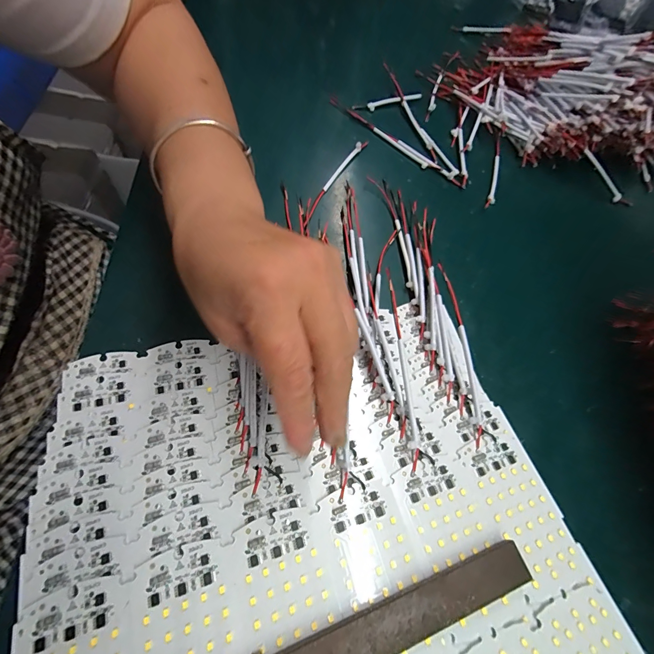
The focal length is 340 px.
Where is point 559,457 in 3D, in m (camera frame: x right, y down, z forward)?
(0.182, 0.102, 0.264)

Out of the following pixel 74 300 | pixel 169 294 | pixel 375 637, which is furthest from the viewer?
pixel 74 300

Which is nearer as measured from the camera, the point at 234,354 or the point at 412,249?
the point at 234,354

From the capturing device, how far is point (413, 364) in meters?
0.268

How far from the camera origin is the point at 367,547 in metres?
0.194

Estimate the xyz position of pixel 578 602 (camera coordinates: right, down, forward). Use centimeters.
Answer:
(14.4, 15.8, 19.3)

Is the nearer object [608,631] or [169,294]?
[608,631]

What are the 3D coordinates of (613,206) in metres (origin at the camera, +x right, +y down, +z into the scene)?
(0.342, -0.144, 0.404)

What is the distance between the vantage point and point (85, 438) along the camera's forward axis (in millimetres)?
213

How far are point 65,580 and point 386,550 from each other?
0.169m

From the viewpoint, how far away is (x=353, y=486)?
0.210 m

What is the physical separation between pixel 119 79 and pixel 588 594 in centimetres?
45.6

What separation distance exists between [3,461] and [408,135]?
49.1 cm

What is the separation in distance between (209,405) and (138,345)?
0.071 m

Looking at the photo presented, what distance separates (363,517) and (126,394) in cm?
17.5

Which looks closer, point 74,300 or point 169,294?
point 169,294

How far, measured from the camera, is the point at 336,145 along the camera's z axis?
373 millimetres

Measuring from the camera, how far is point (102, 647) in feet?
0.526

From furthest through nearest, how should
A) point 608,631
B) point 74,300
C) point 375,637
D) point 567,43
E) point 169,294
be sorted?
point 567,43 > point 74,300 > point 169,294 > point 608,631 > point 375,637

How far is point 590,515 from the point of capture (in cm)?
25.3

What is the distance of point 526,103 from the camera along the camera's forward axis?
41.2 centimetres

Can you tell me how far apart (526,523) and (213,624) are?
0.618 feet

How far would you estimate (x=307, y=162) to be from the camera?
367mm
